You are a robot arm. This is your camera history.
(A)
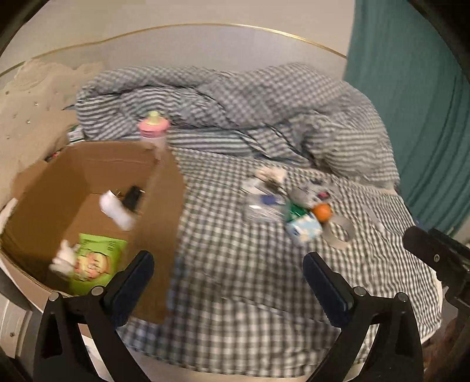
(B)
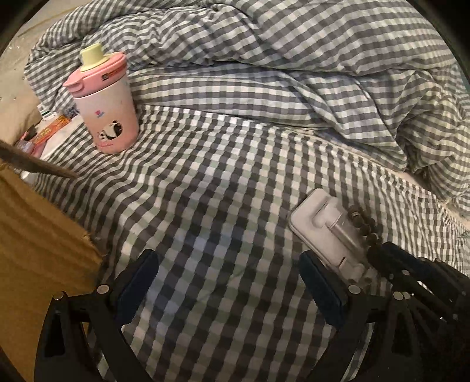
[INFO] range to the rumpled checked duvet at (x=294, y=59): 0.163 m
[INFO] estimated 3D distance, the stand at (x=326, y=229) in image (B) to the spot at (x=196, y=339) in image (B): 0.145 m
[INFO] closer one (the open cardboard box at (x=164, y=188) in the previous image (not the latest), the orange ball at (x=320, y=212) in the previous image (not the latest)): the open cardboard box
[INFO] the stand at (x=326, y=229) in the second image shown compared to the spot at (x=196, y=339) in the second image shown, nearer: the spot at (x=196, y=339) in the second image shown
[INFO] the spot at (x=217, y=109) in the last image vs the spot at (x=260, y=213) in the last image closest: the spot at (x=260, y=213) in the last image
